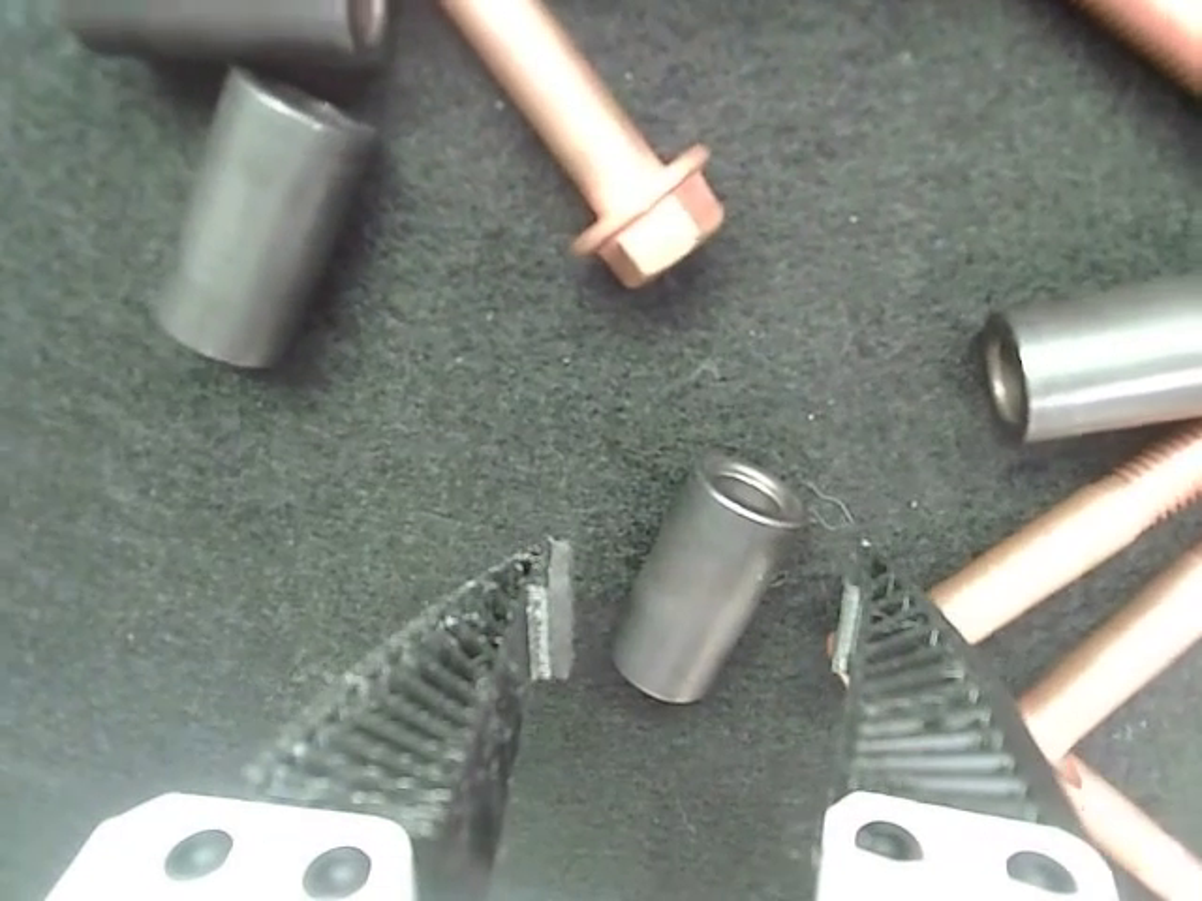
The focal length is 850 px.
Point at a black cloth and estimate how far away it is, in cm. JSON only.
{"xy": [434, 453], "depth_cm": 14.6}
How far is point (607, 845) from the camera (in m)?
0.177
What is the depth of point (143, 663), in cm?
17.4
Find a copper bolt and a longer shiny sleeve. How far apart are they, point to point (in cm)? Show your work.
Copper bolt: pixel (592, 132), depth ≈ 11.2 cm
Longer shiny sleeve: pixel (1109, 359), depth ≈ 11.0 cm
Offset in the image plane ≈ 7.3 cm
Depth offset = 11.2 - 11.0 = 0.2 cm
Straight-line distance = √(offset in the image plane² + depth offset²) = √(7.3² + 0.2²) = 7.3 cm
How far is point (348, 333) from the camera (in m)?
0.139
